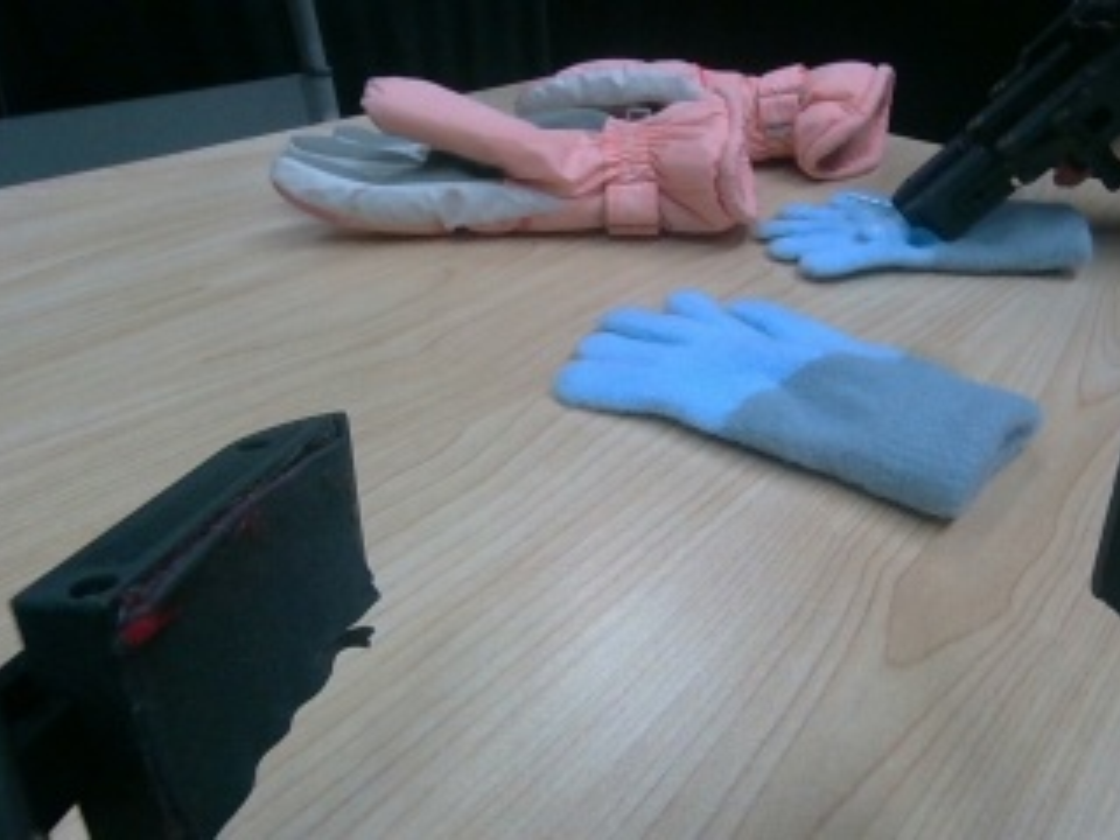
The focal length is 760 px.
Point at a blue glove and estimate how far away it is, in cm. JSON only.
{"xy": [845, 236], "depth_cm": 32.4}
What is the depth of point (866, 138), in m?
0.408
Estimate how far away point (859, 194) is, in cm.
39.5
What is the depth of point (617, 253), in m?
0.324
